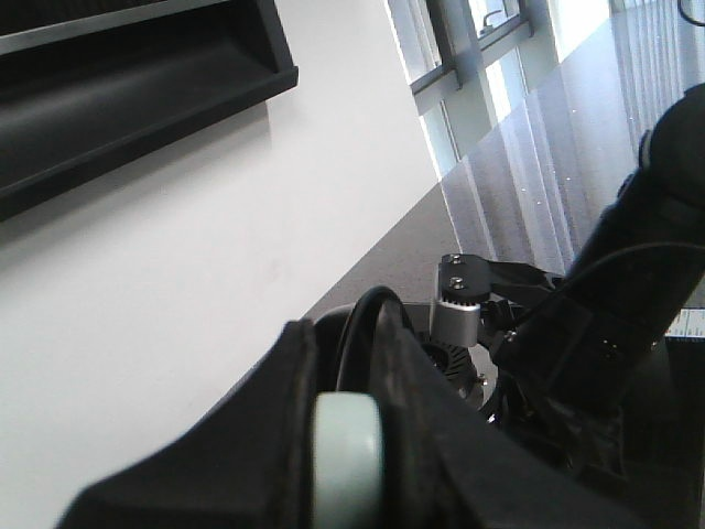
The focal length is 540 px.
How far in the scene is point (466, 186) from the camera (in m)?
1.066

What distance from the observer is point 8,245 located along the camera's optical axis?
49.3 centimetres

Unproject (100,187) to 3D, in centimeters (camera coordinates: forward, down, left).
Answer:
(56.5, -5.4, 26.2)

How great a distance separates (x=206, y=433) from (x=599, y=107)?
140.9cm

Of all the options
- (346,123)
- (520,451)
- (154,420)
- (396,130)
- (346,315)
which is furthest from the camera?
(396,130)

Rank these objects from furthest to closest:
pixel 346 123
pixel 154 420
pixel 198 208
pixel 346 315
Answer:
1. pixel 346 123
2. pixel 198 208
3. pixel 154 420
4. pixel 346 315

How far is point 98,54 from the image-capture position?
54.1 centimetres

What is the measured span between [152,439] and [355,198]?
485 mm

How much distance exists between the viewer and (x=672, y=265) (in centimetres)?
26.4

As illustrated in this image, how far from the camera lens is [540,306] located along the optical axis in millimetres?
293

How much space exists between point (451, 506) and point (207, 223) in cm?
64.3

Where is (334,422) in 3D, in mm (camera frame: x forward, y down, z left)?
(89, 30, 3)

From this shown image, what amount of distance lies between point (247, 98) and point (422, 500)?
0.623 meters

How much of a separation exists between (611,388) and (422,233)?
26.07 inches

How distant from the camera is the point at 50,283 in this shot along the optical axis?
1.709ft

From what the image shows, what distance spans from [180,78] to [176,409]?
1.241 feet

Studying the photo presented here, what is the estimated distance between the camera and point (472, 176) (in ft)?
3.638

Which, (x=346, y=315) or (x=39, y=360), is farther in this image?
(x=39, y=360)

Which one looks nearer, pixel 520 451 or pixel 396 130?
pixel 520 451

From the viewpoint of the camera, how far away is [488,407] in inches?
19.05

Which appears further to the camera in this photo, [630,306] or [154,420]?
[154,420]

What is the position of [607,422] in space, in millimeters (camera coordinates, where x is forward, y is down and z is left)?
(277, 93, -129)

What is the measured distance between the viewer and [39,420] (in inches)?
20.03
